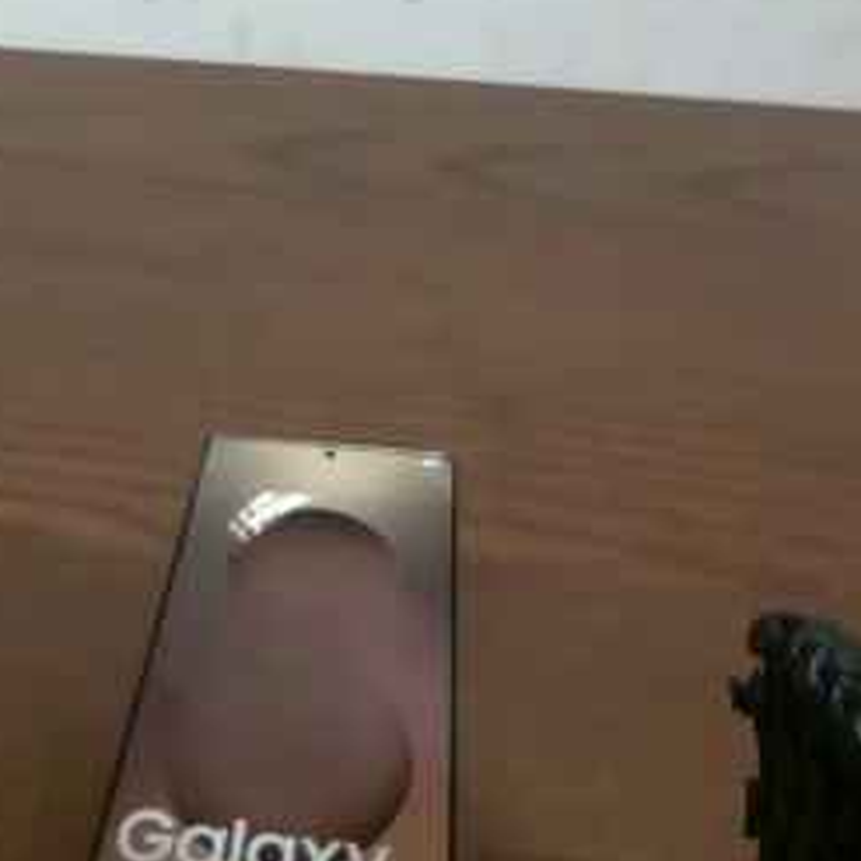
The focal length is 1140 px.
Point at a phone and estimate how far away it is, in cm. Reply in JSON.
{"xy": [285, 764], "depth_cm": 25.9}
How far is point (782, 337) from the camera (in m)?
0.428
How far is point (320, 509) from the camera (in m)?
0.324
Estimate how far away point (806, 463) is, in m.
0.369
